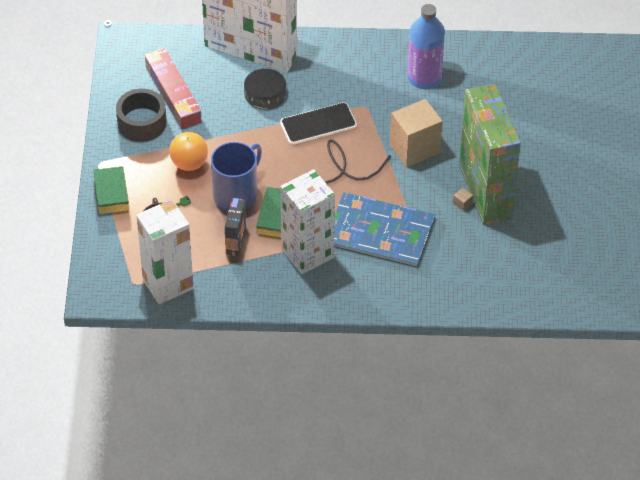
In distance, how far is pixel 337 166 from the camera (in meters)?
4.393

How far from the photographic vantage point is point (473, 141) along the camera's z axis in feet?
13.930

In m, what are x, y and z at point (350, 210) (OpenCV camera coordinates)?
(0.059, -0.057, 4.318)

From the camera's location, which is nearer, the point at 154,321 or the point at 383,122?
the point at 154,321

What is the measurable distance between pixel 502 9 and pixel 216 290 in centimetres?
172.1

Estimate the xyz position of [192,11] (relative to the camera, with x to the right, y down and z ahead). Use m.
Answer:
(-0.320, -0.574, 5.650)

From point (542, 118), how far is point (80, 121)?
1394mm

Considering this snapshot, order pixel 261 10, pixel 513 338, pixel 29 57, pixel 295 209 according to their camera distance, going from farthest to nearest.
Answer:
1. pixel 29 57
2. pixel 513 338
3. pixel 261 10
4. pixel 295 209

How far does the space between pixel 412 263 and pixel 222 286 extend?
0.361 meters

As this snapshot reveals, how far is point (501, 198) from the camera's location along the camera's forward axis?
4.261 metres

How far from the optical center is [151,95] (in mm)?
4451

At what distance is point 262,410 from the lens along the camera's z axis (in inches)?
193.65

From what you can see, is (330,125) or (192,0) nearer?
(330,125)

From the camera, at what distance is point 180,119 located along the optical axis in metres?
4.433

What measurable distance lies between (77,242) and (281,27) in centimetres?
59.8

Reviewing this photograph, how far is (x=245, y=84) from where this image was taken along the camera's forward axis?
4485 millimetres

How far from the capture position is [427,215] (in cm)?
431.1
